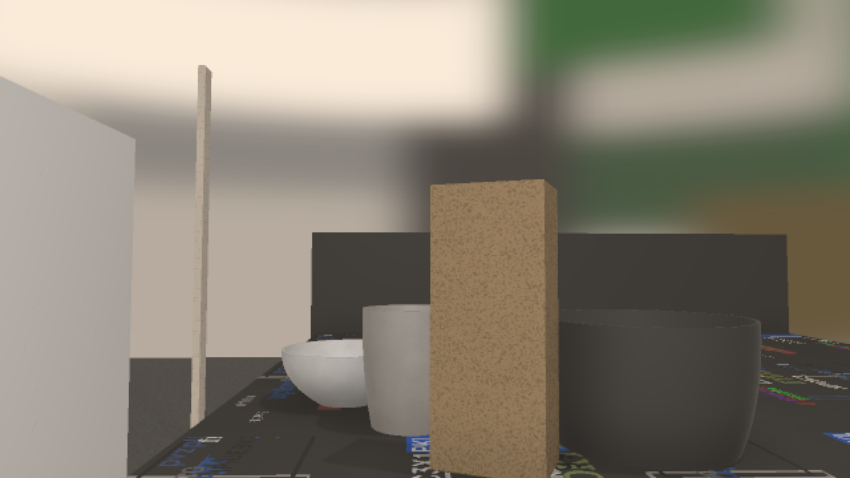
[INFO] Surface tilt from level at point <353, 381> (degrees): 62
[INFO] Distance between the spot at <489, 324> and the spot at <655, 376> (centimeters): 10
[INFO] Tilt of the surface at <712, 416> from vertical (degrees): 10
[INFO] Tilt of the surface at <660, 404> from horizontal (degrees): 82
